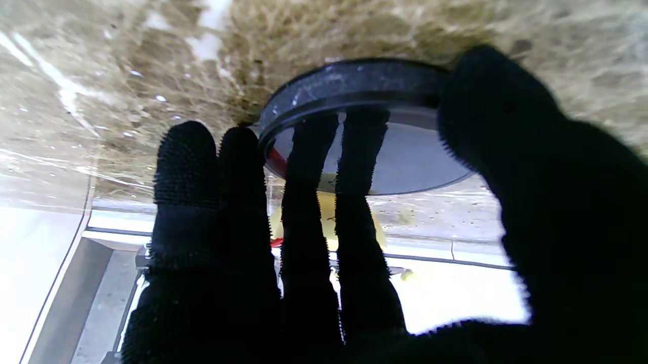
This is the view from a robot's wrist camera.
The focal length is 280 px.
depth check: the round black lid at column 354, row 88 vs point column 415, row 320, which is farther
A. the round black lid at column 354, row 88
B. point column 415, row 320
B
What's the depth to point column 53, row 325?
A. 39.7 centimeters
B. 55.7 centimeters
A
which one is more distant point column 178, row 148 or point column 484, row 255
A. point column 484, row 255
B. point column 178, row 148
A
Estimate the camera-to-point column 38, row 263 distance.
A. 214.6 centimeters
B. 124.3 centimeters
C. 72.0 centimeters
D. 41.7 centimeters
D
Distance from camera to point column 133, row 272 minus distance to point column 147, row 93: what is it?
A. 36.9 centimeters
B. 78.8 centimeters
A
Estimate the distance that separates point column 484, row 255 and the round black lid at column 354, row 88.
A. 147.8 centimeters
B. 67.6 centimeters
B
